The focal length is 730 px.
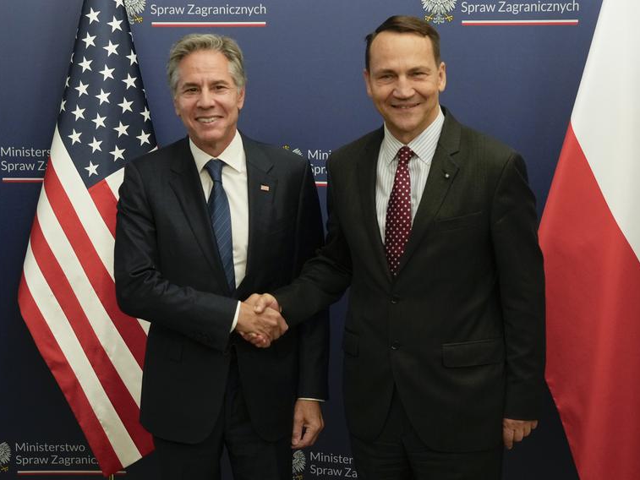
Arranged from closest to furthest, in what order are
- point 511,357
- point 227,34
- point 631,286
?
point 511,357 < point 631,286 < point 227,34

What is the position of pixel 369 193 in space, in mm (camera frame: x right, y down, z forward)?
(131, -121, 1911)

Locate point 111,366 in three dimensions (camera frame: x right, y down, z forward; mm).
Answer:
(-780, 472, 2743)

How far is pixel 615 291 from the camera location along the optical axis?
7.79 feet

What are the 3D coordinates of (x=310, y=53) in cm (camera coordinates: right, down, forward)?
(-4, -73, 286)

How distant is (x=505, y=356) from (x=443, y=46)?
4.52 feet

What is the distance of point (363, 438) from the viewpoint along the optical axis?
1951mm

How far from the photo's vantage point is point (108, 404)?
2.75 metres

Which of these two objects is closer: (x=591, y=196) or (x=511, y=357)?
(x=511, y=357)

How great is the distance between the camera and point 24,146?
2984 millimetres

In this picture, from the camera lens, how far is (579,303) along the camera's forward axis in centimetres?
241

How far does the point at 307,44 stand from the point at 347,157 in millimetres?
991

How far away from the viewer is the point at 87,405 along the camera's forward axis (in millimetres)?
2751

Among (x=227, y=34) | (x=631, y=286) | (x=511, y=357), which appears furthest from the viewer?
(x=227, y=34)

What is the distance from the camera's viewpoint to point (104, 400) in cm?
275

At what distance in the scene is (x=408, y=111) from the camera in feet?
6.04

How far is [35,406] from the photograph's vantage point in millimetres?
3143

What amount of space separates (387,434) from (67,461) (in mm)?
1837

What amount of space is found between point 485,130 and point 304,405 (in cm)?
133

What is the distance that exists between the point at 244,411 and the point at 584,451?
118cm

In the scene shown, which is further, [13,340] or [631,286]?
[13,340]

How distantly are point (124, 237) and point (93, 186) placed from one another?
2.59 ft

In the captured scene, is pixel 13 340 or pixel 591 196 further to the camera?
pixel 13 340
